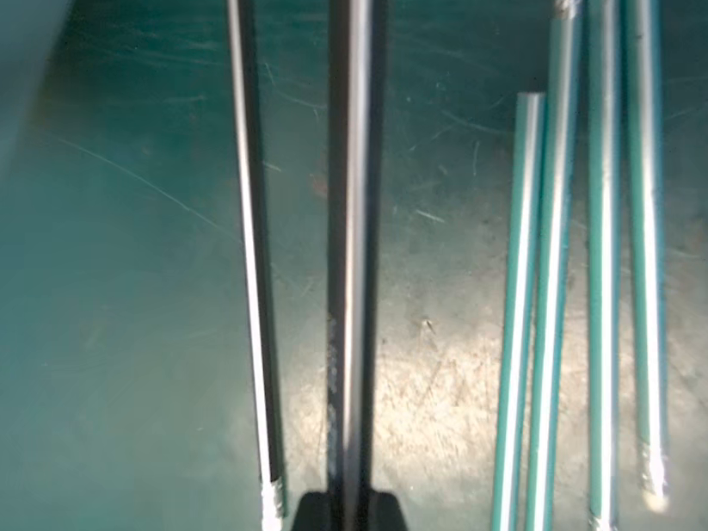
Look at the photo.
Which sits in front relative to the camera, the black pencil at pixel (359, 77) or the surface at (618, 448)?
Looks like the black pencil at pixel (359, 77).
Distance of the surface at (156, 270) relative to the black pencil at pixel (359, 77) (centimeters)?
It comes to 14.9 cm.
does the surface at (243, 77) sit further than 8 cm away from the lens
Yes
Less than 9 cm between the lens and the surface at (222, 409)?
No
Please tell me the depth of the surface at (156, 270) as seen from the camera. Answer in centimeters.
Approximately 20.2 cm.
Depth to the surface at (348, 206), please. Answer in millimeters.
Approximately 79 mm.
